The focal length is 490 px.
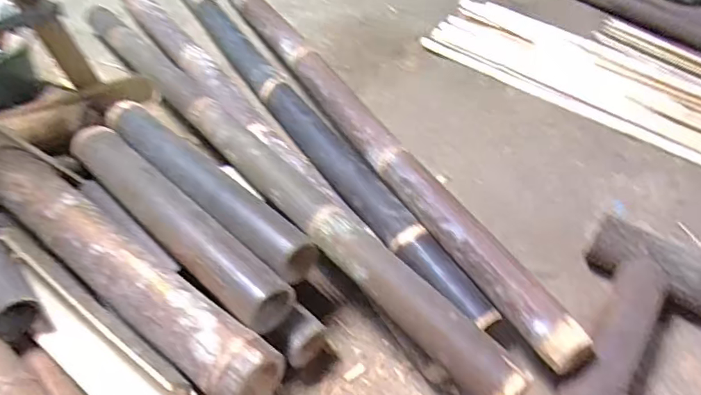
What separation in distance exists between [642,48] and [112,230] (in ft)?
3.84

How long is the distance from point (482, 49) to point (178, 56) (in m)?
0.73

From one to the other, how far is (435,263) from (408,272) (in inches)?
4.76

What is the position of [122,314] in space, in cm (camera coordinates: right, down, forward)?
(-29.1, 15.0, 65.4)

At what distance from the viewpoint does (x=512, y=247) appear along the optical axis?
0.81 metres

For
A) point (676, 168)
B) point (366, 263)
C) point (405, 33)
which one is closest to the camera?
point (366, 263)

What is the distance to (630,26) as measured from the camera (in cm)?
122.0

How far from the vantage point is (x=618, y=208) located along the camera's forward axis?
82.1 cm

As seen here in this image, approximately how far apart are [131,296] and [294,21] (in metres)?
0.97

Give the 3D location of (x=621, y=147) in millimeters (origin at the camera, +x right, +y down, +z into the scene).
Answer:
(524, -96, 912)

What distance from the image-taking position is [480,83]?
111.2 cm

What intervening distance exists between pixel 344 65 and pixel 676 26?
2.781 ft

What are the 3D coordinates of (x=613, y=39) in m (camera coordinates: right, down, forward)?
(0.645, -0.385, 1.151)

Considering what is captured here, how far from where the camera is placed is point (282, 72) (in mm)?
1159

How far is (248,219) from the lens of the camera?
0.74m

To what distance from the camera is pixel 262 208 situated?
77.0 centimetres

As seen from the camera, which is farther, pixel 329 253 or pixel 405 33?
pixel 405 33

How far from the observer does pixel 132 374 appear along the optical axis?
24.91 inches

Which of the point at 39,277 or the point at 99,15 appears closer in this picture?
the point at 39,277

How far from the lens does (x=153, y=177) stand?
809 millimetres

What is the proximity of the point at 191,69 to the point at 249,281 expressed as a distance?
650 millimetres

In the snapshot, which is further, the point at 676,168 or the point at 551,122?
the point at 551,122

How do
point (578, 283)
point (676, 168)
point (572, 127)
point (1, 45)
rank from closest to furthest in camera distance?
1. point (578, 283)
2. point (676, 168)
3. point (572, 127)
4. point (1, 45)
